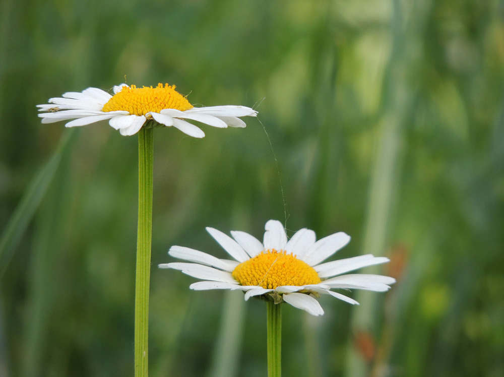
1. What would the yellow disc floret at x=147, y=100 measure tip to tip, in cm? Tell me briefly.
My estimate is 1.7 cm.
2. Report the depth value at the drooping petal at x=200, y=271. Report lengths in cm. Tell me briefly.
Around 16.9 cm.
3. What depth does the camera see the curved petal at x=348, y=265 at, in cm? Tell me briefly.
Maybe 18.1 cm.
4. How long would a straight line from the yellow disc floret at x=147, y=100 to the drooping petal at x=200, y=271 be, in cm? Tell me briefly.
Roughly 3.8 cm in a straight line.
